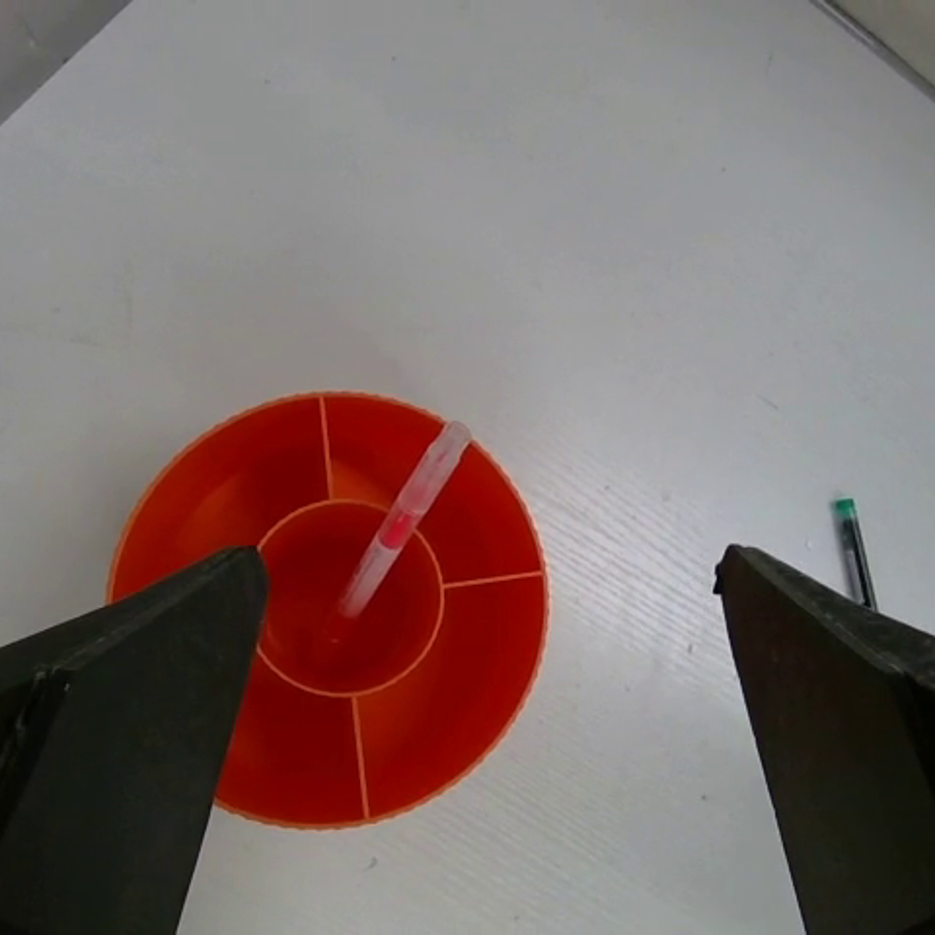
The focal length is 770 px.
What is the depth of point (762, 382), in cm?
43.5
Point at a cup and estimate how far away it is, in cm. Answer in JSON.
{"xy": [458, 671], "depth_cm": 31.3}
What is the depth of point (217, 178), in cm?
37.3
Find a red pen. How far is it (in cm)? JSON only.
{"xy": [402, 523], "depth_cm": 22.6}
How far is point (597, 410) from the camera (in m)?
0.40
